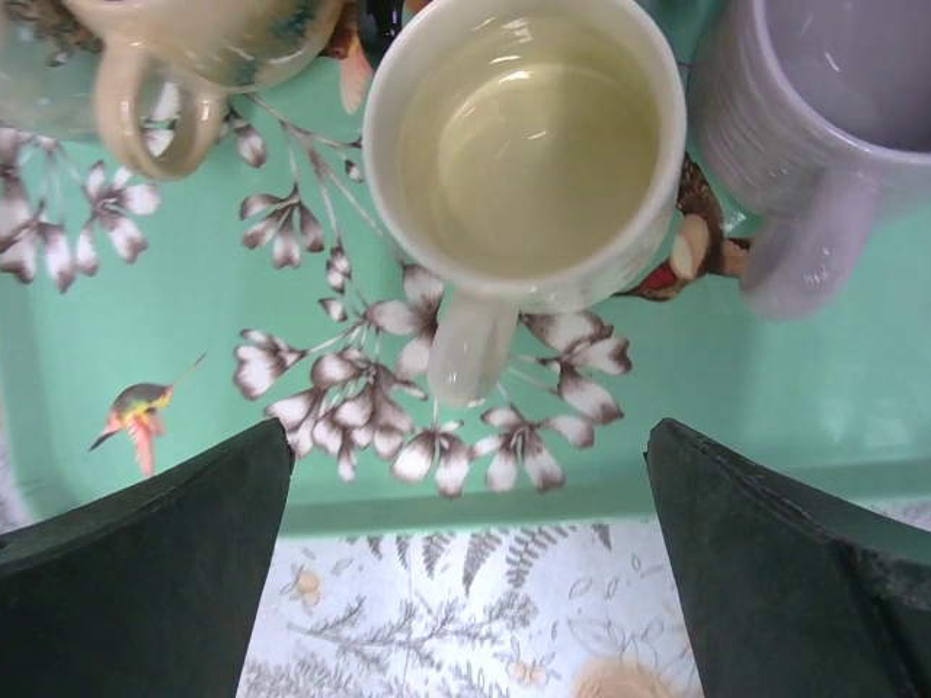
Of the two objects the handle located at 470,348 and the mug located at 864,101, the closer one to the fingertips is the handle.
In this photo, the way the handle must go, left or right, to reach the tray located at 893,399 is right.
